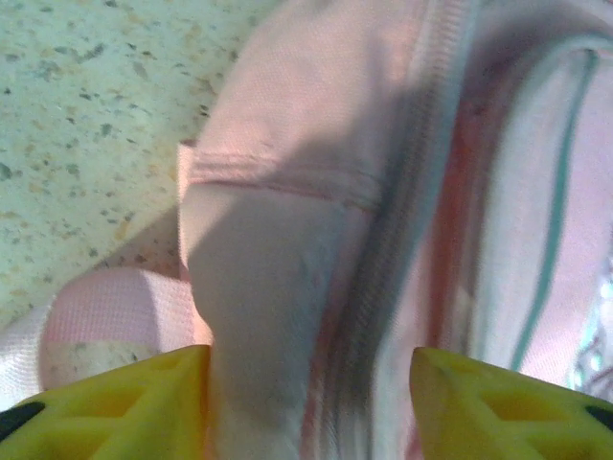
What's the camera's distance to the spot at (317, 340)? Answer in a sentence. Measured from the camera, the spot at (317, 340) is 3.6 inches away.
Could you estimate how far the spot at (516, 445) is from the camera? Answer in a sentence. From the viewpoint of this photo, the spot at (516, 445) is 2.1 inches away.
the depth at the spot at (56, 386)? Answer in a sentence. The distance between the lens and the spot at (56, 386) is 4.4 inches.
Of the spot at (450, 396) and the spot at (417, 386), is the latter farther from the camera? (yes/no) yes
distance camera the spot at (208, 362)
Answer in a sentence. The scene depth at the spot at (208, 362) is 3.6 inches.
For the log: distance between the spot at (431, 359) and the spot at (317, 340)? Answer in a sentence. A string stretched from the spot at (431, 359) to the spot at (317, 340) would measure 1.0 inches.
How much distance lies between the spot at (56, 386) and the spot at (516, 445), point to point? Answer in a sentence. The distance from the spot at (56, 386) to the spot at (516, 445) is 4.8 inches.
